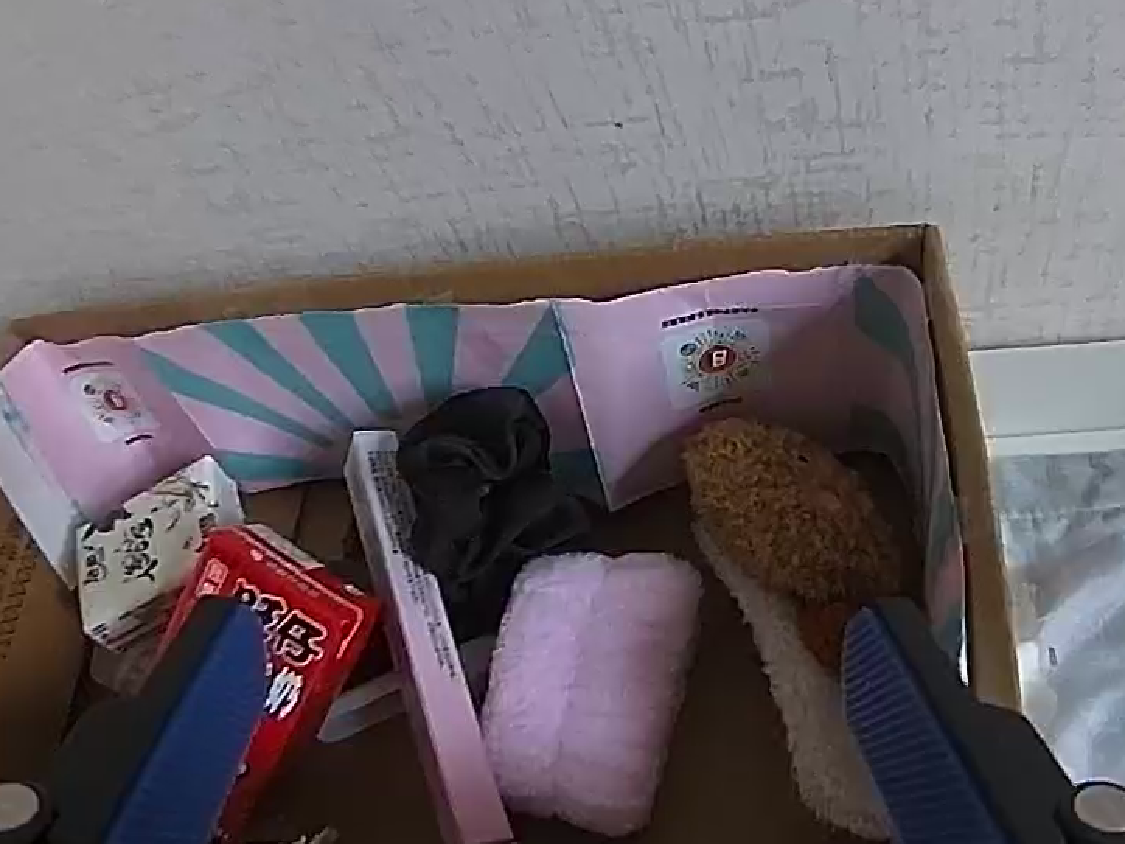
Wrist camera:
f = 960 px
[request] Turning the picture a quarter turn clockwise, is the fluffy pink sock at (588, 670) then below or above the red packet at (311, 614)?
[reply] below
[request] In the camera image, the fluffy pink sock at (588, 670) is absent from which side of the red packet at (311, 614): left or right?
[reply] left
